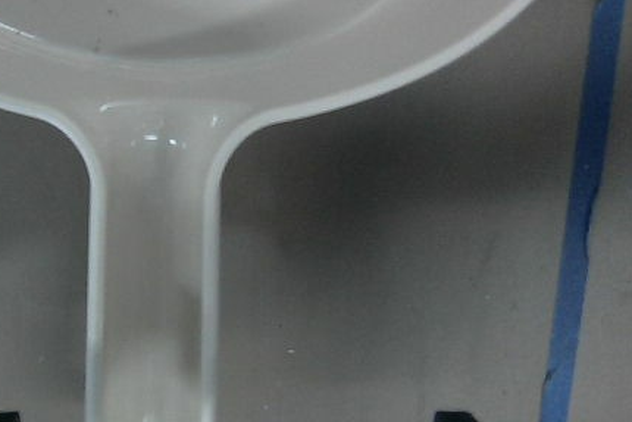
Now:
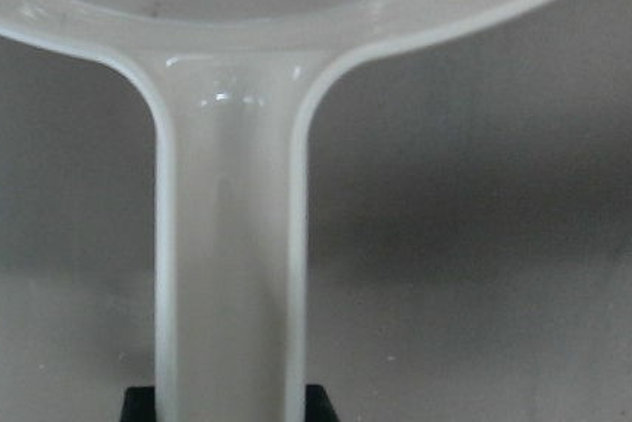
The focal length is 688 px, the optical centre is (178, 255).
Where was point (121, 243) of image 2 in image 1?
[35, 253]
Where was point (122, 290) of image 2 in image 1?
[39, 297]
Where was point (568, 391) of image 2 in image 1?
[453, 376]
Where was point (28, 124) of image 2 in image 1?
out of view
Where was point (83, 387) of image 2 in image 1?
[6, 389]
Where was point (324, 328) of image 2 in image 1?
[228, 326]
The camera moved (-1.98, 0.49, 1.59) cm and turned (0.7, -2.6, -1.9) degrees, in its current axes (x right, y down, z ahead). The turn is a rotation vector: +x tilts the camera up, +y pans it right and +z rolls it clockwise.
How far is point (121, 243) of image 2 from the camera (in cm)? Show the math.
In image 1: (35, 253)
Lens distortion: small
Corrected for the turn = (35, 253) rotated by (-0.7, 2.6, 1.9) degrees = (67, 257)
Parallax in x = 67 - 121 = -54 px
Pixels from centre = 67 - 178 = -111 px
Depth = (focal length * move right - pixels from centre * move ahead) / parallax = (688 * (-1.98) - (-111) * 1.59) / (-54) = (-1362.24 - (-176.49)) / (-54) = -1185.75 / (-54) = 22.0 cm
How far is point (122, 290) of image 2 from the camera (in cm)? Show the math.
In image 1: (39, 297)
Lens distortion: small
Corrected for the turn = (39, 297) rotated by (-0.7, 2.6, 1.9) degrees = (70, 301)
Parallax in x = 70 - 122 = -52 px
Pixels from centre = 70 - 178 = -108 px
Depth = (focal length * move right - pixels from centre * move ahead) / parallax = (688 * (-1.98) - (-108) * 1.59) / (-52) = (-1362.24 - (-171.72)) / (-52) = -1190.52 / (-52) = 22.9 cm
